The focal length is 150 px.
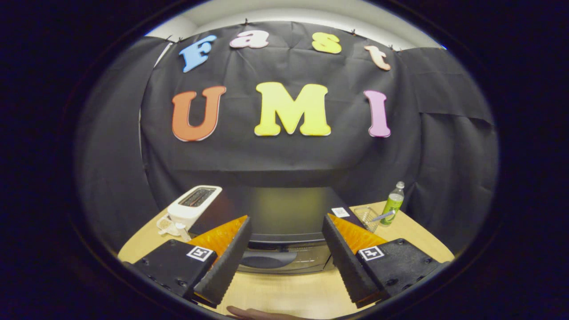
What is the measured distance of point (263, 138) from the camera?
0.627 meters

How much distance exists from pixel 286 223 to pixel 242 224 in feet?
0.467

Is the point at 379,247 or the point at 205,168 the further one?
the point at 205,168

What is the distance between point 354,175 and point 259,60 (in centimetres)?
87.6

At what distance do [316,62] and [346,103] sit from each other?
333 mm

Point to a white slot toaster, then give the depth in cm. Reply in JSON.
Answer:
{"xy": [193, 205], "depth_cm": 33.6}

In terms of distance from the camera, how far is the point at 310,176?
2.185 ft

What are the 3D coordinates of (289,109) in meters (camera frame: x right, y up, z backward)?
(0.003, 0.295, -0.620)

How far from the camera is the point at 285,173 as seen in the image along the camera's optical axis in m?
0.652

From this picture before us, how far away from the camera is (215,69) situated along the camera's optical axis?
1.792 feet

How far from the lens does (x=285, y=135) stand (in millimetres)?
631

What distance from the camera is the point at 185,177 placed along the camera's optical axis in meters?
0.623

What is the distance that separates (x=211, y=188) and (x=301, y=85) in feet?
2.173

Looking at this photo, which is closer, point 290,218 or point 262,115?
point 290,218

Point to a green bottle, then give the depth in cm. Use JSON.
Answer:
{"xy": [393, 204], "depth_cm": 39.1}

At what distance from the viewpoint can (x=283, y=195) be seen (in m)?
0.374

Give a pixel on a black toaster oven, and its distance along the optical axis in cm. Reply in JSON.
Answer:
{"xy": [285, 213], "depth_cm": 28.5}

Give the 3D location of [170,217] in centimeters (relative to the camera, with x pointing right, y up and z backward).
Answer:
(-31.6, -15.8, -26.9)

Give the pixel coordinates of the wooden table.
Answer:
(285,293)

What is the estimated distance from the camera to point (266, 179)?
0.653 meters

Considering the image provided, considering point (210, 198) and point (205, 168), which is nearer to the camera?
point (210, 198)

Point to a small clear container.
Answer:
(367, 218)
